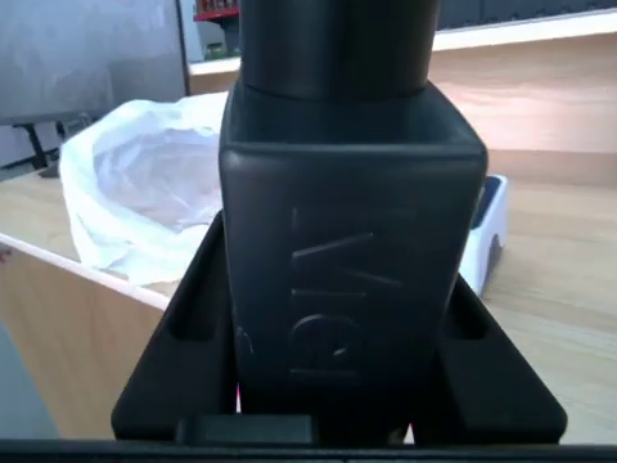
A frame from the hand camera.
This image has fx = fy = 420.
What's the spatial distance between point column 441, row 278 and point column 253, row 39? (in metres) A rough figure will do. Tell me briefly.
The straight-line distance between point column 441, row 278 and point column 253, row 39 is 0.05 m.
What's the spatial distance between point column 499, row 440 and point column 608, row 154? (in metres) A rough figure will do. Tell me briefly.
The straight-line distance between point column 499, row 440 and point column 608, row 154 is 0.59 m.
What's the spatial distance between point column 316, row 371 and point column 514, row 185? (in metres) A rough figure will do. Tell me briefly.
The straight-line distance between point column 316, row 371 and point column 514, row 185 is 0.49 m.
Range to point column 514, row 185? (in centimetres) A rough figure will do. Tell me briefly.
Measured from the camera, point column 514, row 185 is 49 cm away.
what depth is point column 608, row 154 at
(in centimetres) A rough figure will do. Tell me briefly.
Seen from the camera, point column 608, row 154 lies at a depth of 53 cm.
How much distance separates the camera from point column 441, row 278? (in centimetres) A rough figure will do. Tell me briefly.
The z-distance from the camera to point column 441, row 278 is 7 cm.
